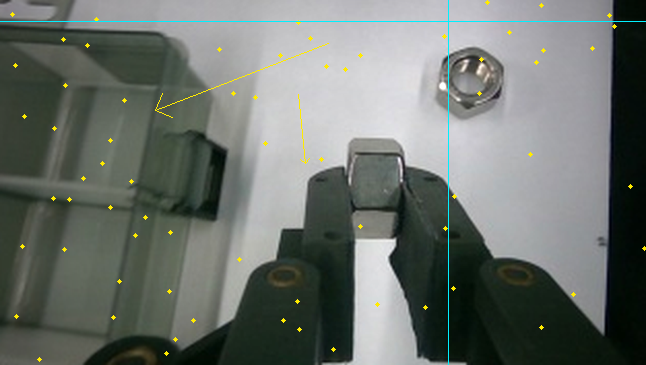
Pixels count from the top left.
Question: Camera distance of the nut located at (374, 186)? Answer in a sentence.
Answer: Seen from the camera, the nut located at (374, 186) lies at a depth of 3.6 in.

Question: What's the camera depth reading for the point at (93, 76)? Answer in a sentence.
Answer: In this image, the depth of the point at (93, 76) is roughly 6.9 in.

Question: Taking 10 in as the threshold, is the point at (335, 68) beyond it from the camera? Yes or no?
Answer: No.

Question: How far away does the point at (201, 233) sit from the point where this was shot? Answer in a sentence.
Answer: The point at (201, 233) appears at a camera distance of 6.5 in.

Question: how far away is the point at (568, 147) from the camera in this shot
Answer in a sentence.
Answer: Seen from the camera, the point at (568, 147) lies at a depth of 6.1 in.

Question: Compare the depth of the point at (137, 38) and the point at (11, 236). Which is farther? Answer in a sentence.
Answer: Out of the point at (137, 38) and the point at (11, 236), the one further from the camera is the point at (11, 236).

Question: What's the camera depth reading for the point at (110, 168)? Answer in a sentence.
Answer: The point at (110, 168) is at a depth of 6.9 in.

